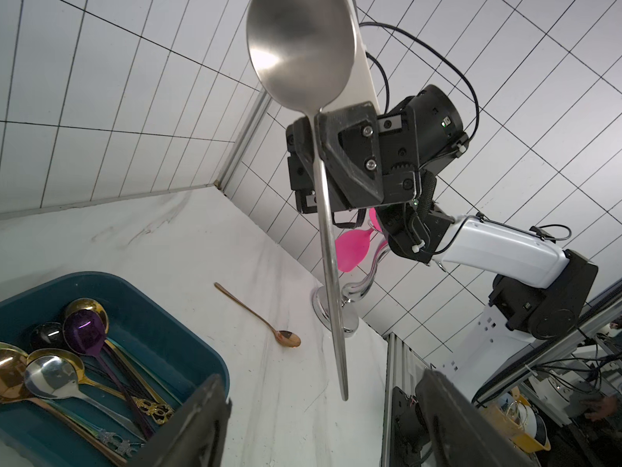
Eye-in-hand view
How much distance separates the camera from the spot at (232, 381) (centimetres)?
42.5

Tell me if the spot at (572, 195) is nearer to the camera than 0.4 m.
no

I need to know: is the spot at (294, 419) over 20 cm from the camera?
yes

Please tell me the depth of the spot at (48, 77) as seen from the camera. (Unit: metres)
0.357

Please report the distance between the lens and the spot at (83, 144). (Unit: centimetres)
44.7

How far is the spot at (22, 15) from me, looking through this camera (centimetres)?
30.5

